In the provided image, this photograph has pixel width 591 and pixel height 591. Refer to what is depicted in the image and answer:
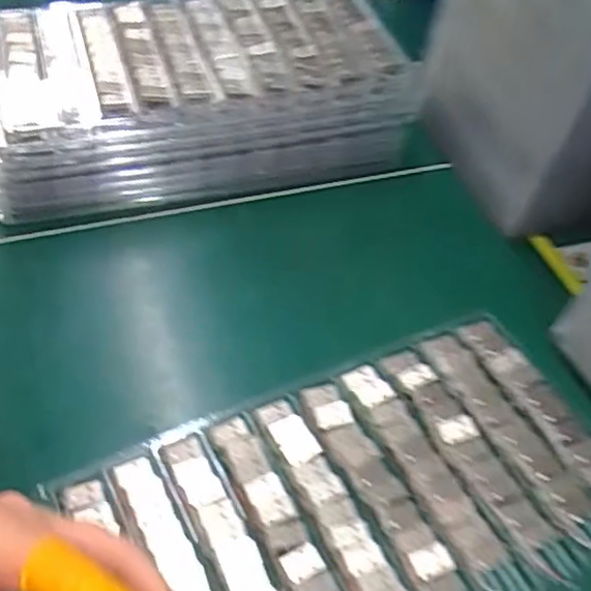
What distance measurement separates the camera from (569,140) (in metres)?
0.45

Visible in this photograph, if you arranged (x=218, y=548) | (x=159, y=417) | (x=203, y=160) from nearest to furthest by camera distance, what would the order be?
(x=218, y=548), (x=159, y=417), (x=203, y=160)

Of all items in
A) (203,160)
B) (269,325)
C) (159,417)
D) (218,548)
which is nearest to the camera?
(218,548)

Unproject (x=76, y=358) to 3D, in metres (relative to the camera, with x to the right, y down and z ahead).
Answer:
(-0.135, 0.039, 0.399)

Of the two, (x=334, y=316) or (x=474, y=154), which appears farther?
(x=474, y=154)

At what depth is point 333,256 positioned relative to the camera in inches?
17.96

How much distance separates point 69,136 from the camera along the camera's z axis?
43.5cm

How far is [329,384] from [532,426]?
113mm

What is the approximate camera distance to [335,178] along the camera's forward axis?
1.705ft

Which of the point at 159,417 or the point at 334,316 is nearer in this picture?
the point at 159,417

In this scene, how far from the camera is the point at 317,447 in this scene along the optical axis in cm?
35.6

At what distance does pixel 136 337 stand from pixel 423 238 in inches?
8.11

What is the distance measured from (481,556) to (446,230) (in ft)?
0.75

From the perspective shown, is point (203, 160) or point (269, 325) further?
point (203, 160)

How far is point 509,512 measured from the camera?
348mm

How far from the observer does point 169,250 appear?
0.46 metres

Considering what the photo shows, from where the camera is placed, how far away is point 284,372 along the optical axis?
1.304ft

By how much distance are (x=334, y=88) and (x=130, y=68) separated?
14.8 cm

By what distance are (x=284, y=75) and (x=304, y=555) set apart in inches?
13.04

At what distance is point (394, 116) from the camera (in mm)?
503

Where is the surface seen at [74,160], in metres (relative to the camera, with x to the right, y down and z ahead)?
(-0.148, -0.090, 0.441)

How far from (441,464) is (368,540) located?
61 mm

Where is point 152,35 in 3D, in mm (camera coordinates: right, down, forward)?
(-109, -195, 512)
